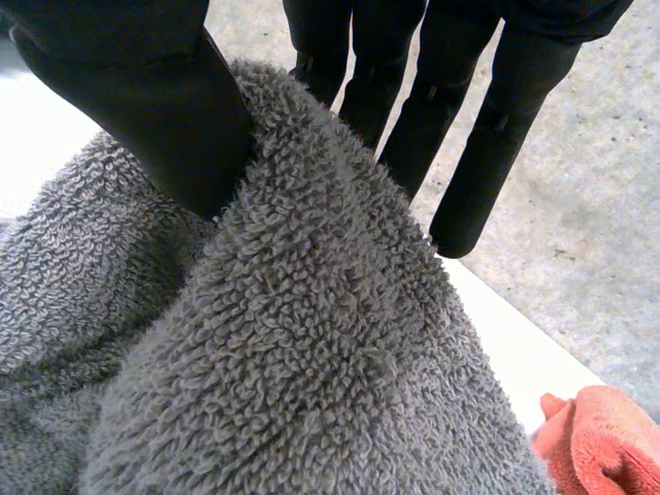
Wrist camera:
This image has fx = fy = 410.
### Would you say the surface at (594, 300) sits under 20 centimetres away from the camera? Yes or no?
No

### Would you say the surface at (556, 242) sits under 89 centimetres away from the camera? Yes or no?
Yes

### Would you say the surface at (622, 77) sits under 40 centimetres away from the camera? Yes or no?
No

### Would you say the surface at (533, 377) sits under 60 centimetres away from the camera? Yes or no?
Yes

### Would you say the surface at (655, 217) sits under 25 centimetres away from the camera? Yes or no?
No

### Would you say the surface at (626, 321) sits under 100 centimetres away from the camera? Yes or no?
Yes

